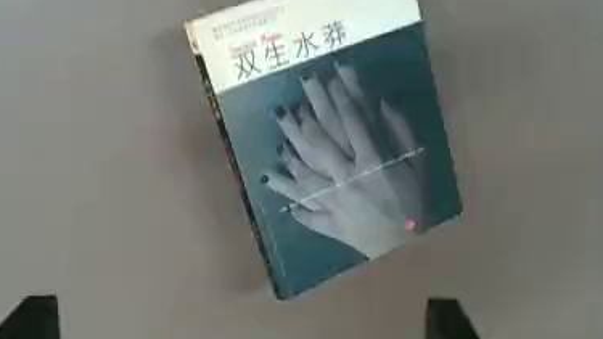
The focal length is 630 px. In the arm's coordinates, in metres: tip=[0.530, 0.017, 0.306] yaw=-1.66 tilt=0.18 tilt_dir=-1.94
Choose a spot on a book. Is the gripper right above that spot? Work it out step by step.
Book: pixel (317, 79)
Spot straight below the gripper: (202, 102)
Gap right in the picture ≈ 0.080 m
Gap up in the picture ≈ 0.018 m
Picture right, in the arm's axes = (cos(yaw), sin(yaw)) = (cos(-1.66), sin(-1.66)) = (-0.089, -0.996)
Picture up, in the arm's axes = (-sin(yaw), cos(yaw)) = (0.996, -0.089)
Move = gap right × picture right + gap up × picture up = 0.080 × (-0.089, -0.996) + 0.018 × (0.996, -0.089) = (0.011, -0.081) m
Target = tip + move = (0.530, 0.017) + (0.011, -0.081) = (0.541, -0.064) m
Length of the move = √(0.011² + (-0.081)²) = 0.082 m
Lined up (within 0.02 m)? 0.082 ≥ 0.02, so no
